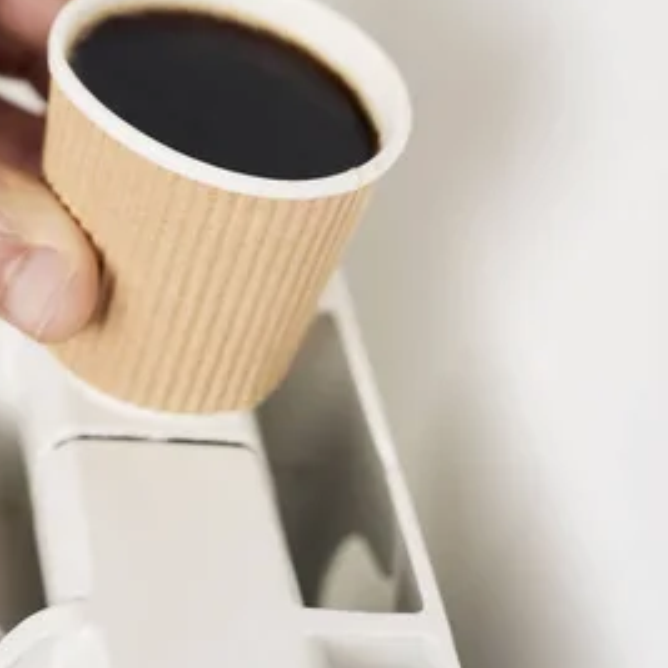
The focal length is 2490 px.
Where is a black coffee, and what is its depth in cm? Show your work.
Location: (226, 93)
Endpoints: (78, 43), (379, 146)
Size in pixels = √((379 - 78)² + (146 - 43)²) = 318 px
Actual size ≈ 5.4 cm
Distance from the camera = focal length · actual size / size in pixels = 2490 · 5.4 / 318 = 42.3 cm
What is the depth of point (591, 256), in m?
0.425
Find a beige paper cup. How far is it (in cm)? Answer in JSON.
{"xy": [198, 216], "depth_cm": 40.2}
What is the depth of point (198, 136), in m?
0.413
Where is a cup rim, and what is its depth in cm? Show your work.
Location: (263, 16)
Endpoints: (56, 18), (409, 116)
Size in pixels = √((409 - 56)² + (116 - 18)²) = 366 px
Actual size ≈ 6.5 cm
Distance from the camera = focal length · actual size / size in pixels = 2490 · 6.5 / 366 = 44.2 cm
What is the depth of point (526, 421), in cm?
44.3
